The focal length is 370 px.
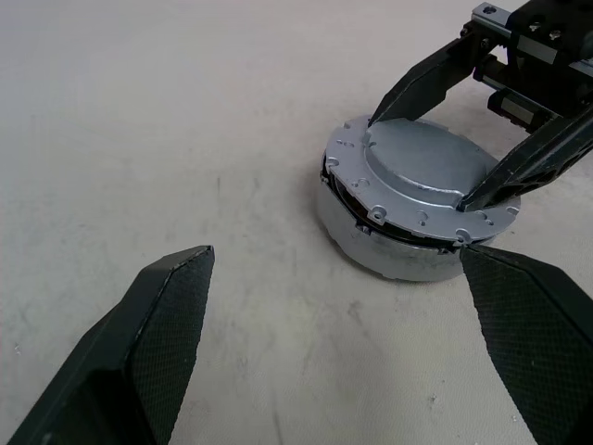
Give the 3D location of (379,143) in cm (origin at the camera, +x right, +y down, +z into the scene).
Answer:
(3.8, -3.8, 17.0)

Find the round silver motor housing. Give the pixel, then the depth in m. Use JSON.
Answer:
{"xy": [371, 253], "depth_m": 0.157}

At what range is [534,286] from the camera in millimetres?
70

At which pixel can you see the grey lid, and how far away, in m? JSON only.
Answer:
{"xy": [422, 158], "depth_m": 0.166}

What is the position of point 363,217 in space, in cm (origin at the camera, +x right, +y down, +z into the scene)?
(2.7, -0.3, 15.2)

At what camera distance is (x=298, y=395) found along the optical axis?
0.438 feet

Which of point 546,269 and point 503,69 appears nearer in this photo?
point 546,269

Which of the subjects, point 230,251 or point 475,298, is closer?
point 475,298

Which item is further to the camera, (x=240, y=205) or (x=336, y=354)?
(x=240, y=205)

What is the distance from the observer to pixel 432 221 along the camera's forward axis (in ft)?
0.481

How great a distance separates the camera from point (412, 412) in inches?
5.25

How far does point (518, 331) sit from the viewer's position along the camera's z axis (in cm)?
7.6

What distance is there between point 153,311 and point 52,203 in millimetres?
150

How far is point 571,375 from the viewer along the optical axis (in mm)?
62

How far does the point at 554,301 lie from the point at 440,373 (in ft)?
0.295

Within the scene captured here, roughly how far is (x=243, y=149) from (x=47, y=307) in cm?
12.5

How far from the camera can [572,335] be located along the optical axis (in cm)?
6.1

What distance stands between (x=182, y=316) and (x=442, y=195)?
11.6cm

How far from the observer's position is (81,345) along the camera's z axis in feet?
0.201
